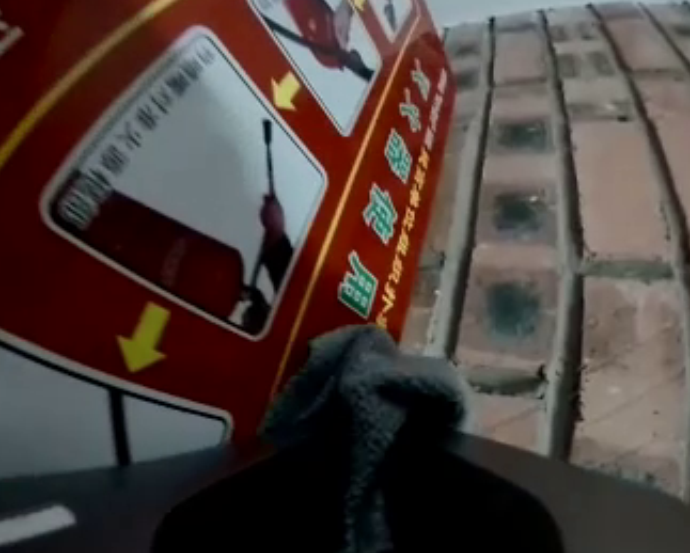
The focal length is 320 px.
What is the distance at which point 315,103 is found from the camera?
4.04 inches

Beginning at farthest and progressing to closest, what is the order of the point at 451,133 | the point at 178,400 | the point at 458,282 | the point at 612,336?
1. the point at 451,133
2. the point at 458,282
3. the point at 612,336
4. the point at 178,400

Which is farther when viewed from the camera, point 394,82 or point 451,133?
point 451,133

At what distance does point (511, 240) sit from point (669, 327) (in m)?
0.091

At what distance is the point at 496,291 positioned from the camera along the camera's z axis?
15.7 centimetres

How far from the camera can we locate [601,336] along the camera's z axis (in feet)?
0.395

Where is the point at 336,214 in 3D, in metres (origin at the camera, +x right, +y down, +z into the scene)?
(-0.003, -0.022, 0.113)

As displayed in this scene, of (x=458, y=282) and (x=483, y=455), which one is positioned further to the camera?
(x=458, y=282)

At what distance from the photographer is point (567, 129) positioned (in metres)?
0.181

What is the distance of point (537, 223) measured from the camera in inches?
6.40

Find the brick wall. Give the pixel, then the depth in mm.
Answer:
(665, 261), 116 mm

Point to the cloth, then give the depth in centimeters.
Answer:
(353, 443), 9.1 centimeters

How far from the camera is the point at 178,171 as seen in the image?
0.067m

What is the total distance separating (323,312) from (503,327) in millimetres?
91

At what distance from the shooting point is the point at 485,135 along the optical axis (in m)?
0.214

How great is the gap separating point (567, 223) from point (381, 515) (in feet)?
0.543

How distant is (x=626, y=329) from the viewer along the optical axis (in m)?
0.115

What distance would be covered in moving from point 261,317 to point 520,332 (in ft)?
0.393

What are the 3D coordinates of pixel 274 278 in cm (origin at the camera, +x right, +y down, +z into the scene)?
(-2.0, 0.1, 9.1)
